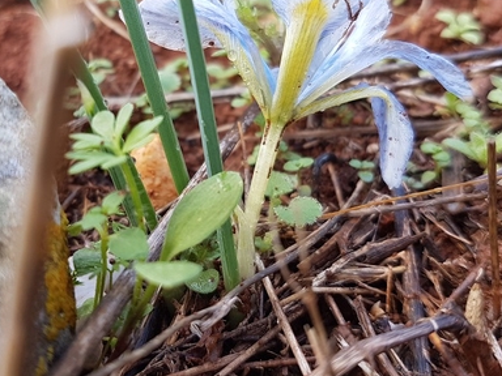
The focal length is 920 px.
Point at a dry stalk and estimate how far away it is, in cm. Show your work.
Pixel: (493, 229)
Edges: (490, 139), (496, 321)
Size in the image = √((496 − 490)² + (321 − 139)²) = 182 px
Actual size ≈ 3.0 cm
Depth = focal length × actual size ÷ size in the image = 920 × 3.0 ÷ 182 = 15.2 cm
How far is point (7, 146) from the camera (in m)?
0.15
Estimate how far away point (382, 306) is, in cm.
17.6
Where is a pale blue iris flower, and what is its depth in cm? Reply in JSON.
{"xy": [313, 37], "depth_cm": 16.6}
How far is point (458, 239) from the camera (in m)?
0.19
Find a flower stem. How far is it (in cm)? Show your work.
Pixel: (256, 197)
Edges: (242, 278), (273, 124)
Size in the image = √((273 − 242)² + (278 − 124)²) = 157 px
Actual size ≈ 2.9 cm
Depth = focal length × actual size ÷ size in the image = 920 × 2.9 ÷ 157 = 17.0 cm
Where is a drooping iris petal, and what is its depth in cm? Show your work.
Pixel: (370, 58)
Edges: (307, 84), (455, 65)
Size in the image = √((455 − 307)² + (84 − 65)²) = 149 px
Actual size ≈ 2.7 cm
Depth = focal length × actual size ÷ size in the image = 920 × 2.7 ÷ 149 = 16.7 cm
